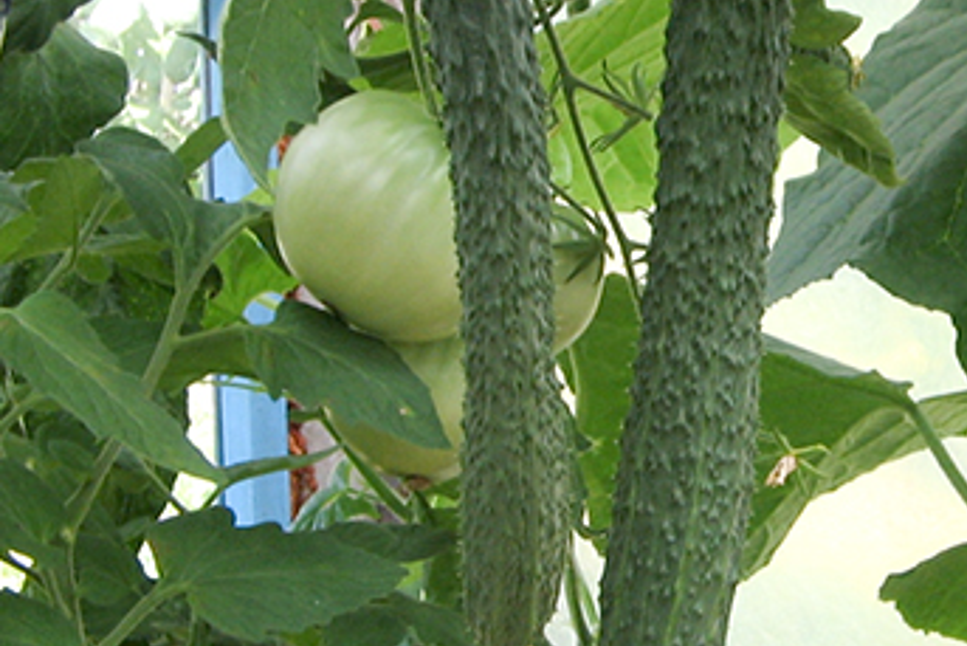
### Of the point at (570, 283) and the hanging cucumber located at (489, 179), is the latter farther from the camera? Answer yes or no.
no

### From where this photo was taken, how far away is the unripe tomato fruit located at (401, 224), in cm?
92.6

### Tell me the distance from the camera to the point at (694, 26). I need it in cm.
84.7

